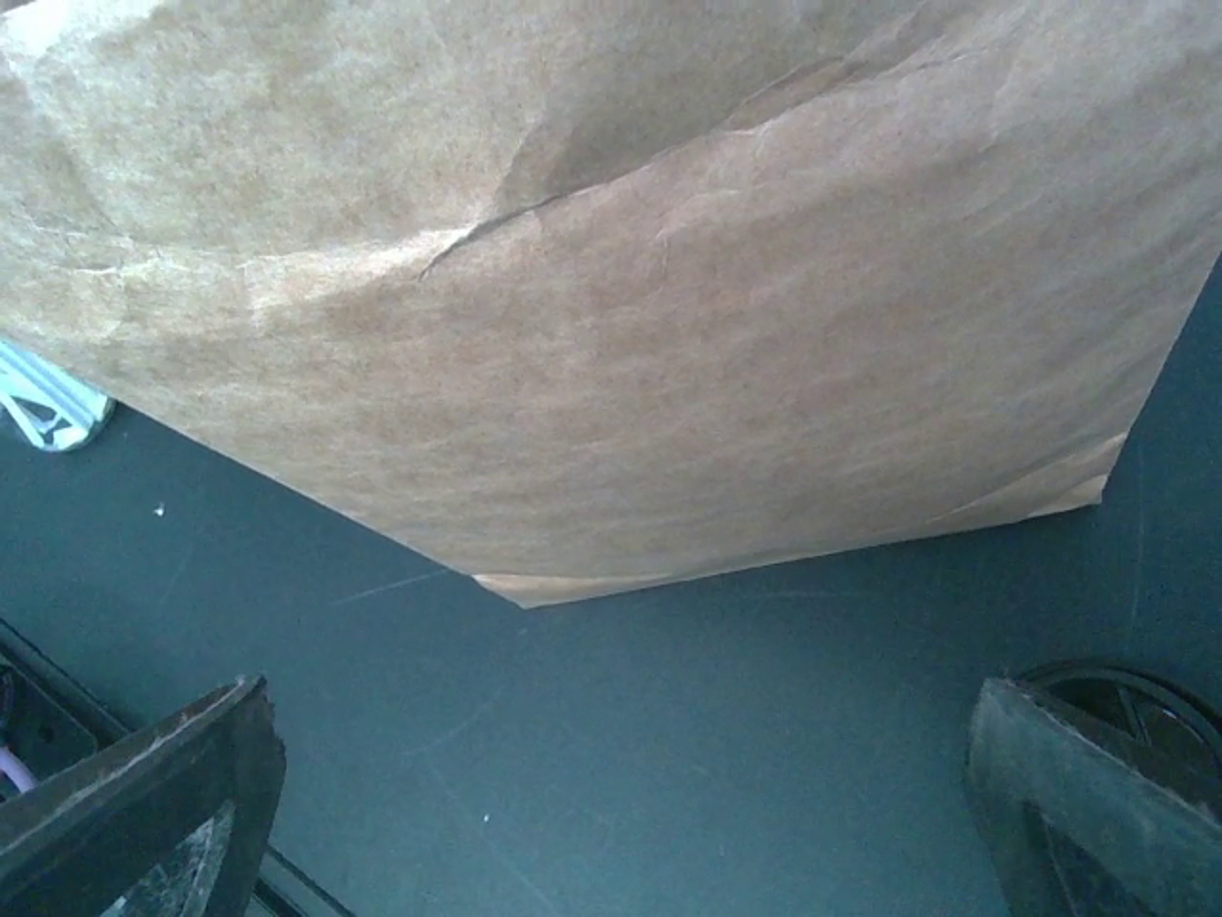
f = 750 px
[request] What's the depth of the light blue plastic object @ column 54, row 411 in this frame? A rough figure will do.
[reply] Estimated at 0.53 m.
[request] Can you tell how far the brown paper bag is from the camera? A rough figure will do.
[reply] About 0.13 m from the camera.
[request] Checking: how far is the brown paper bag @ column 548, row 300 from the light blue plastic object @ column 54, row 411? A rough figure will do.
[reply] About 0.56 m apart.
